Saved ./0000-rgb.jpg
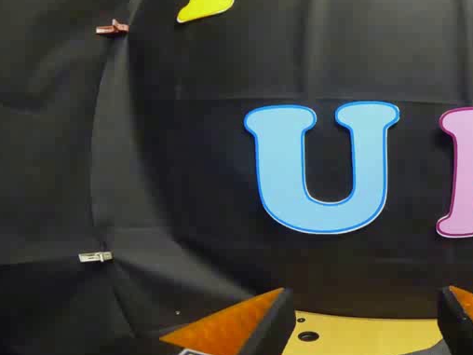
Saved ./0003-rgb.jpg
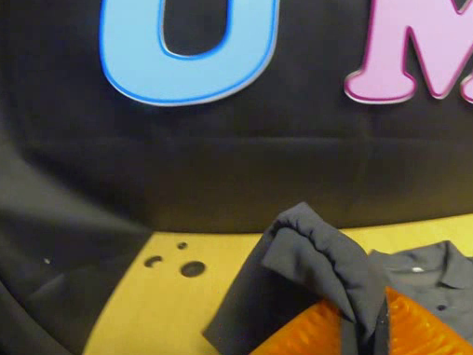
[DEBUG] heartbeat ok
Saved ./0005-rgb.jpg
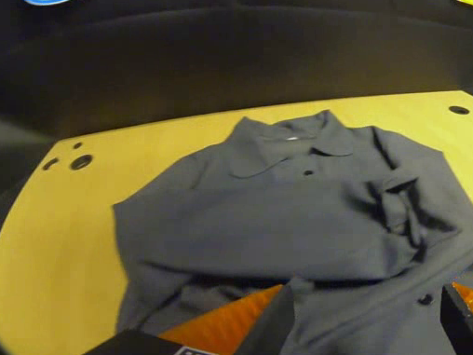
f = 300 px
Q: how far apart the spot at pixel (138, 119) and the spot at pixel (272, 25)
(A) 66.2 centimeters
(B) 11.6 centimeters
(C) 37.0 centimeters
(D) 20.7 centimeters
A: C
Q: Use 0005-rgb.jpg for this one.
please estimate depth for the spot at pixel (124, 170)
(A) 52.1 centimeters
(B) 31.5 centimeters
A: A
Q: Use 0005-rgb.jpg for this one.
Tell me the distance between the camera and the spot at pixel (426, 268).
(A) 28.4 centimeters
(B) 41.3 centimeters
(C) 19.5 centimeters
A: C
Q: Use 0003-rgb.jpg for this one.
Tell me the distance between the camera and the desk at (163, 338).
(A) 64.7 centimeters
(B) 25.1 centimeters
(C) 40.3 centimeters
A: C
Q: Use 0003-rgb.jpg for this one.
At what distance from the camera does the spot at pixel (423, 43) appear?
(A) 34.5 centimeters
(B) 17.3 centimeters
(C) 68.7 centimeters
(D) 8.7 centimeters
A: A
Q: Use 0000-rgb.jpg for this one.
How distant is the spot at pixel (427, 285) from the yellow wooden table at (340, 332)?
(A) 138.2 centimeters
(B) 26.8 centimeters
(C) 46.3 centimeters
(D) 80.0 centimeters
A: B
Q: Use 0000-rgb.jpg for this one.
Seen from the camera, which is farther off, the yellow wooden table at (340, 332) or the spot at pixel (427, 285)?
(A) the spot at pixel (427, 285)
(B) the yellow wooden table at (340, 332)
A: B
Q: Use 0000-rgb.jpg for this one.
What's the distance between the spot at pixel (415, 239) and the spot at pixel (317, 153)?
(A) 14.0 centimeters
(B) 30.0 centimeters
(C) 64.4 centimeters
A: B
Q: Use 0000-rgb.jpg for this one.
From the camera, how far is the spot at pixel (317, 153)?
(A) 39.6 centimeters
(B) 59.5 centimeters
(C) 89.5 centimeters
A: B
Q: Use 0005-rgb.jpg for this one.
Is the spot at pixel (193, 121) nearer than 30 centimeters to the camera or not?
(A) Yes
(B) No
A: B
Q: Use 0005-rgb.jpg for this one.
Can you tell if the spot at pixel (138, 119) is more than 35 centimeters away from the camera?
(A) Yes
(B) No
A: A
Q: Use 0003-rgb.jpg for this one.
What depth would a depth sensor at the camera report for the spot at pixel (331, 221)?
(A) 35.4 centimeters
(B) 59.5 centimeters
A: B
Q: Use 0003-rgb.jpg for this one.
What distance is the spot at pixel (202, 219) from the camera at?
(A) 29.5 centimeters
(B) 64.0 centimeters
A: B
